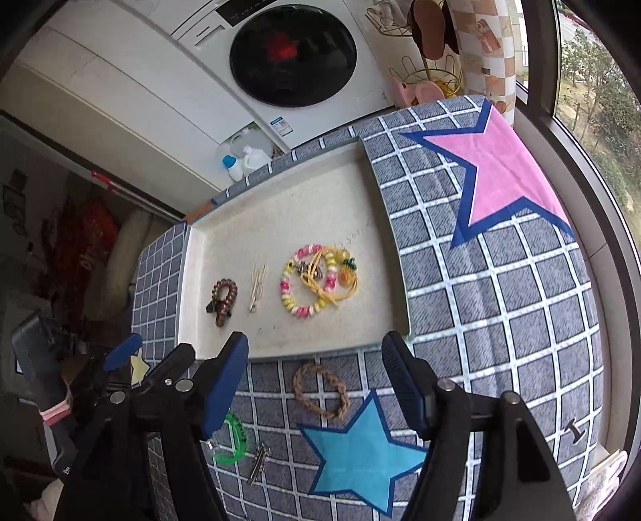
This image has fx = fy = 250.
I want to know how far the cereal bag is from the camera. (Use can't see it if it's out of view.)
can't see it
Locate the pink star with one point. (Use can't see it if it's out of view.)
(497, 176)
